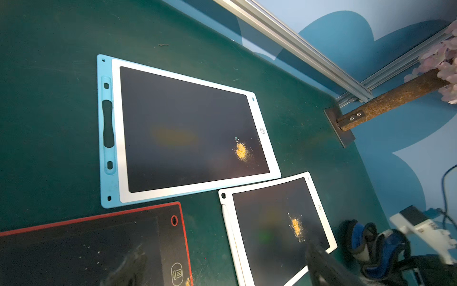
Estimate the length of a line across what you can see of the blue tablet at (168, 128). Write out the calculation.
Real size ≈ 26.7 cm
Edges: (99, 131), (264, 126)
Size in pixels = sqrt((264 - 99)^2 + (131 - 126)^2) = 165 px
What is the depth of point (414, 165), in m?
0.487
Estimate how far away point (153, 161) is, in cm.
19.5
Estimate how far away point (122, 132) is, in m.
0.188
